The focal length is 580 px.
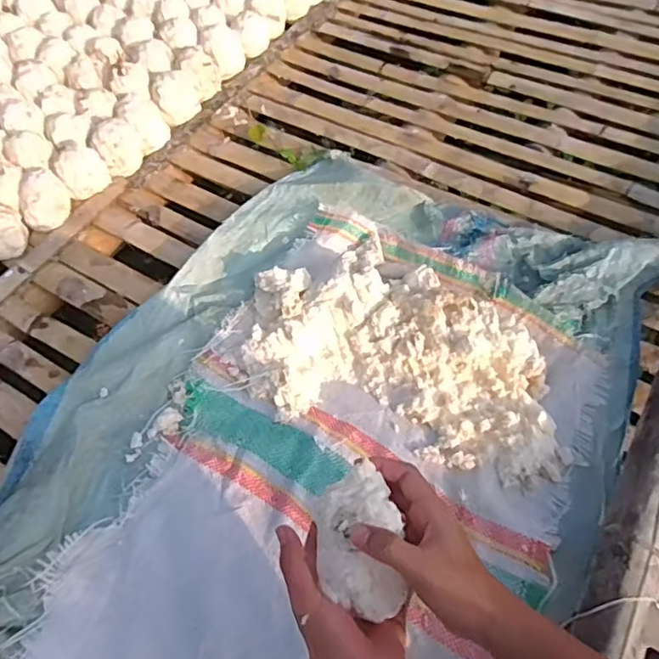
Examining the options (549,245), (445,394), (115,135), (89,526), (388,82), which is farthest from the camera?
(388,82)

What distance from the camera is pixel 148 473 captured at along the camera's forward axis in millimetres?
725

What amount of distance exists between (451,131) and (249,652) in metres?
0.926

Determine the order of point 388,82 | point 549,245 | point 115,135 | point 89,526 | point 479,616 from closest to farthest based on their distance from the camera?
point 479,616
point 89,526
point 549,245
point 115,135
point 388,82

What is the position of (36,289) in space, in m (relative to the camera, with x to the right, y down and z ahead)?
(-0.464, -0.064, 0.920)

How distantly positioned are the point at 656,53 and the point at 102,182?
109.7cm

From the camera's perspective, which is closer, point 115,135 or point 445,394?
point 445,394

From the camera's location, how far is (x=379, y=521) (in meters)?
0.449

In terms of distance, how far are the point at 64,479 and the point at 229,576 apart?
0.774 ft

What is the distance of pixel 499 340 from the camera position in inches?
30.07

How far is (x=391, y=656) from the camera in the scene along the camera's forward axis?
0.451 metres

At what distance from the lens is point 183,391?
2.586 feet

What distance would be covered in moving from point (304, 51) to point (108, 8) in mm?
419

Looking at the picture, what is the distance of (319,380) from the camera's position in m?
0.797

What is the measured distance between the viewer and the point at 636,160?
98.8cm

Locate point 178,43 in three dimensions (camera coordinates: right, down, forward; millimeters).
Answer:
(-301, -571, 1163)

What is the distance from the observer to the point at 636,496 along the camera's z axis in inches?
23.74

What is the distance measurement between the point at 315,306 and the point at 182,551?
0.351m

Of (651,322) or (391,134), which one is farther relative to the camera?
(391,134)

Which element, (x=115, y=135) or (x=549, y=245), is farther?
(x=115, y=135)

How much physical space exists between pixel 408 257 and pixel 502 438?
0.315m

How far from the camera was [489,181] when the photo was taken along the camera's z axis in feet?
3.314

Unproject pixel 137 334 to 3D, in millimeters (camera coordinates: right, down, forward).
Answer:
(-273, 7, 829)
